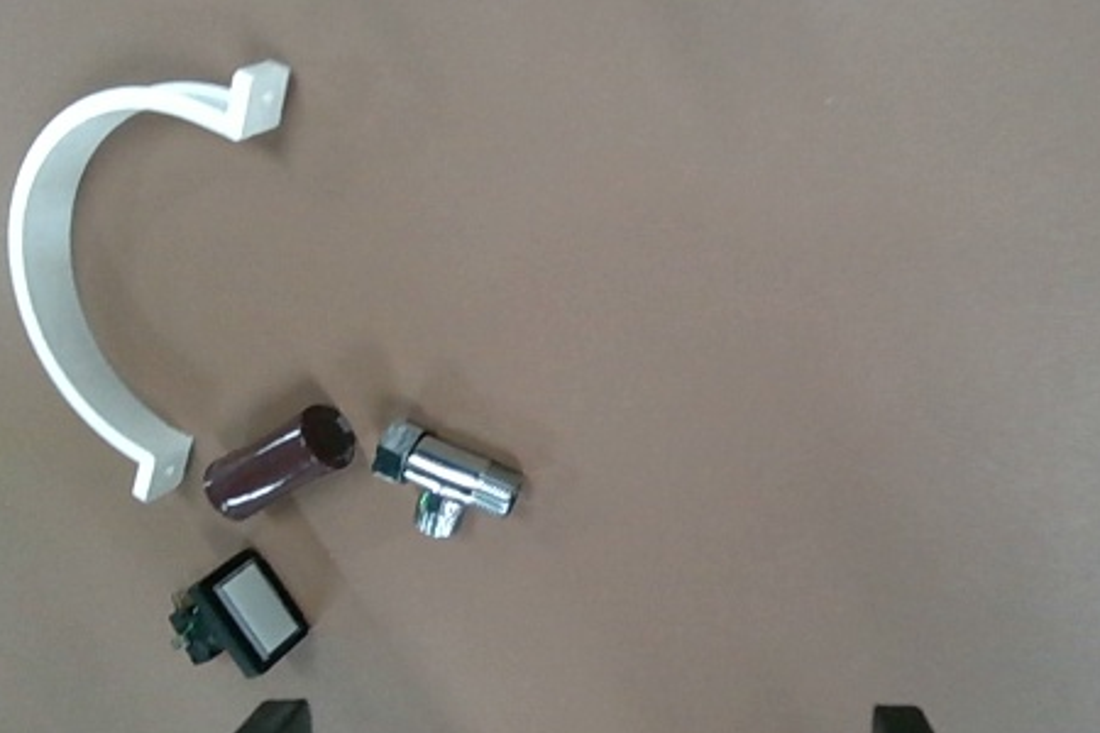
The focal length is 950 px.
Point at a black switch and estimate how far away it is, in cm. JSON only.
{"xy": [245, 616], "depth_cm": 42.2}
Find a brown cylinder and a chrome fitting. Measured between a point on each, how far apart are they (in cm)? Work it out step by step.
Brown cylinder: at (277, 460), depth ≈ 38.6 cm
Chrome fitting: at (446, 482), depth ≈ 38.0 cm
Gap in the image plane ≈ 7.1 cm
Depth gap = 38.6 - 38.0 = 0.6 cm
Straight-line distance = √(gap in the image plane² + depth gap²) = √(7.1² + 0.6²) = 7.1 cm
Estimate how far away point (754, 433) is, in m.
0.362
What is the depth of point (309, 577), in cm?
43.8
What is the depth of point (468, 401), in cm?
38.7
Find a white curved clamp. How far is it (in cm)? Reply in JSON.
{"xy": [59, 289], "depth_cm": 40.8}
